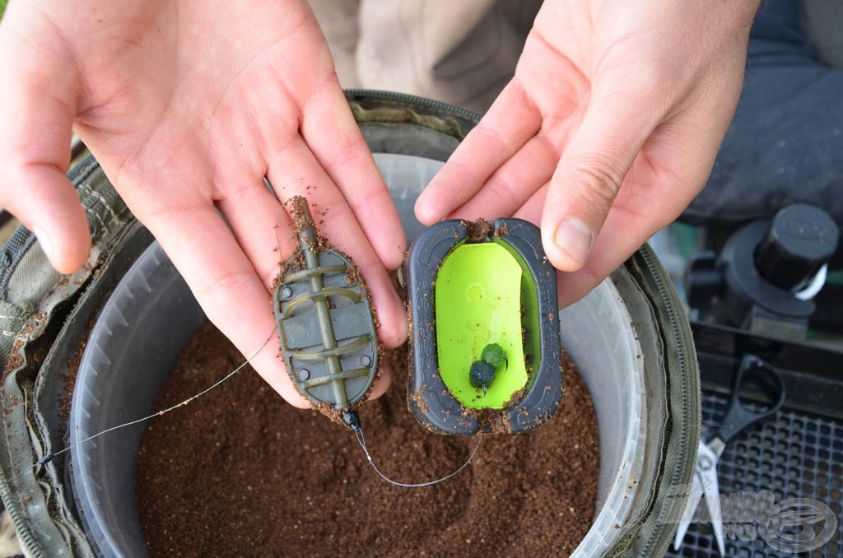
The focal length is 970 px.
What's the distance from my viewpoint to the green method feeder mould @ (324, 323)?
1: 530 mm
2: 132 mm
3: 334 mm
4: 210 mm
=> 3
Which is closer: the surface at (25, 62), the surface at (586, 382)?
1: the surface at (586, 382)
2: the surface at (25, 62)
=> 2
Taking depth into account, what's the distance between the green method feeder mould @ (324, 323) and the surface at (25, 62)?
1: 472 mm
2: 245 mm
3: 127 mm
4: 913 mm
=> 3
What's the depth to the surface at (673, 350)?
1: 164 mm
2: 338 mm
=> 2
